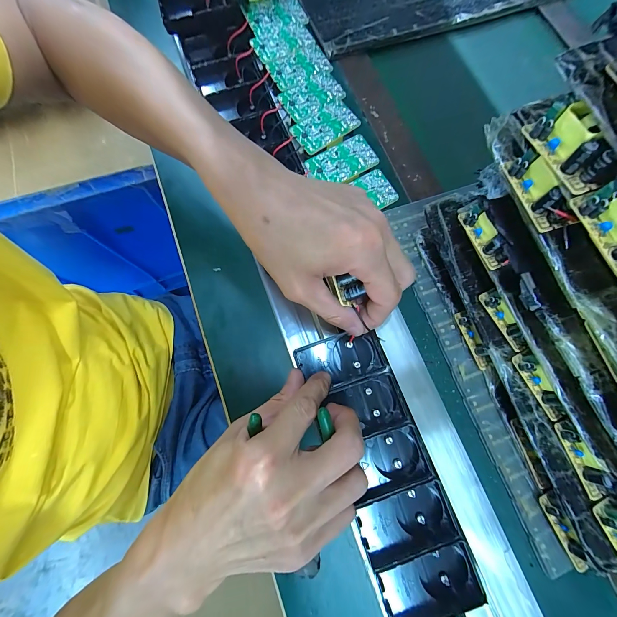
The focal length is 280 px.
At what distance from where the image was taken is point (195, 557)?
171 mm

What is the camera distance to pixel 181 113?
18.9 centimetres

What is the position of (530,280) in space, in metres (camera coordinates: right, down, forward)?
(0.183, -0.023, 0.230)

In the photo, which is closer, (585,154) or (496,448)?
(585,154)

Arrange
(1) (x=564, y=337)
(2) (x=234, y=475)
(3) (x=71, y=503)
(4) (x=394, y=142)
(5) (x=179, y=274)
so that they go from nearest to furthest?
1. (2) (x=234, y=475)
2. (1) (x=564, y=337)
3. (3) (x=71, y=503)
4. (4) (x=394, y=142)
5. (5) (x=179, y=274)

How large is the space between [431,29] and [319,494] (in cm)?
62.1

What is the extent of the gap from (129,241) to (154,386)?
12.10 inches

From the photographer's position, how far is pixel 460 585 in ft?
0.690

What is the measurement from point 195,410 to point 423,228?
15.06 inches

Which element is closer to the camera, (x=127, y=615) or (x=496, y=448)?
(x=127, y=615)

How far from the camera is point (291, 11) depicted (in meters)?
0.318

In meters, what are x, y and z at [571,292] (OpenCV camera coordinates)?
(0.188, -0.012, 0.198)

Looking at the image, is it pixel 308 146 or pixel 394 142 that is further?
pixel 394 142

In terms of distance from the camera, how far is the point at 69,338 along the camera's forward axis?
315mm

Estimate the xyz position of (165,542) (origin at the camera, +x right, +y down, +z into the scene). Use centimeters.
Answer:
(-8.6, 14.1, 17.4)

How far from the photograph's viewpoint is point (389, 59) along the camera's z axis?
427 mm

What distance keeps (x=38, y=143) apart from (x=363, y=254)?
530 mm

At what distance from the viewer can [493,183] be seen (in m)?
0.244

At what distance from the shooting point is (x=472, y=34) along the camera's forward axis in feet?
1.440

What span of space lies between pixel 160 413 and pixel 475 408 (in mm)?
382

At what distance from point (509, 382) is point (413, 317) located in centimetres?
11.1

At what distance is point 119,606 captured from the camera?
180 mm

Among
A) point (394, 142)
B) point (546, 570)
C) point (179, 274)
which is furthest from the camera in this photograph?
point (179, 274)
